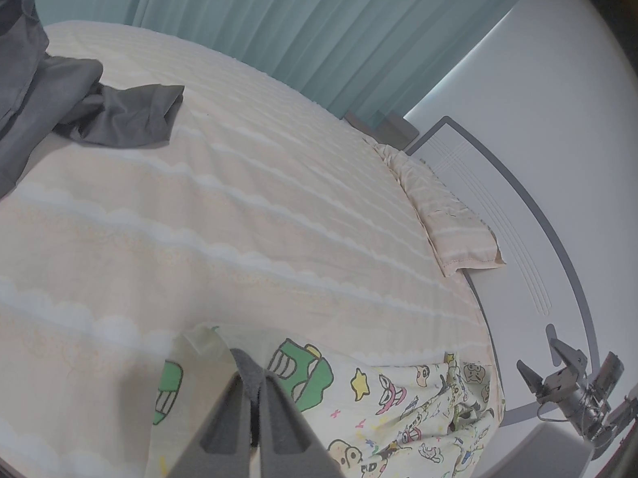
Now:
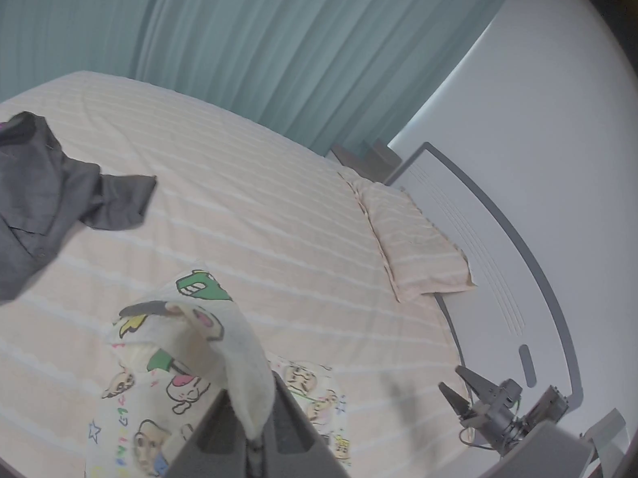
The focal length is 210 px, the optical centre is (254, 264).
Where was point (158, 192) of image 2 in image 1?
[185, 109]
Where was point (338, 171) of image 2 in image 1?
[360, 136]
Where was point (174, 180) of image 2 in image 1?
[203, 103]
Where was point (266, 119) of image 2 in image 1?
[279, 76]
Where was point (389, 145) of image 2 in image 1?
[405, 117]
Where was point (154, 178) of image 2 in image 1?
[179, 88]
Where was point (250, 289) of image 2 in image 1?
[336, 250]
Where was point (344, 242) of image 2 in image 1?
[392, 206]
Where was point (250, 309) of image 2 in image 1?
[344, 279]
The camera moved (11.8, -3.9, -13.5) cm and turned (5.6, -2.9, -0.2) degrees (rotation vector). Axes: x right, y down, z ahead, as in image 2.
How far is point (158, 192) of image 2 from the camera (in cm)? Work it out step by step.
Match in image 1: (185, 109)
Lens distortion: too large to triangulate
Depth by eye ≈ 40.9 cm
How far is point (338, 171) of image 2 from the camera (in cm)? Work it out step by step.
Match in image 1: (360, 136)
Lens distortion: too large to triangulate
Depth by eye ≈ 103.8 cm
